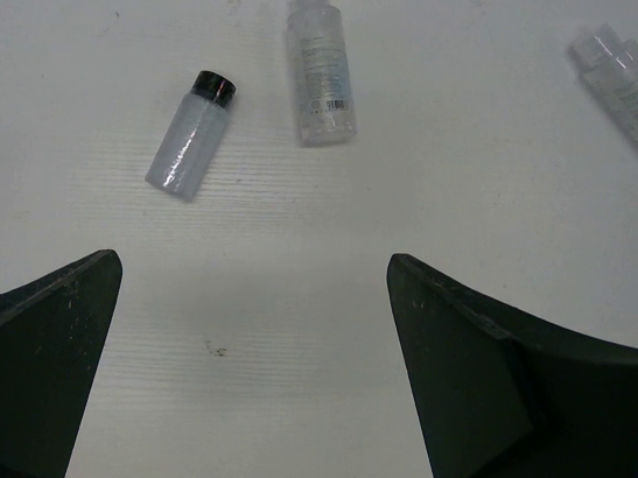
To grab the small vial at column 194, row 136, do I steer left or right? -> Left.
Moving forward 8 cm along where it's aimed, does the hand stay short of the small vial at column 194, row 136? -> Yes.
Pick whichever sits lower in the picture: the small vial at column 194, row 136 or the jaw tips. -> The jaw tips.
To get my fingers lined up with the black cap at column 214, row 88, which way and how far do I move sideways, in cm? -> 3.6 cm to the left.
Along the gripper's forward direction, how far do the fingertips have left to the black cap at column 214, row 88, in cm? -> Around 18.8 cm.
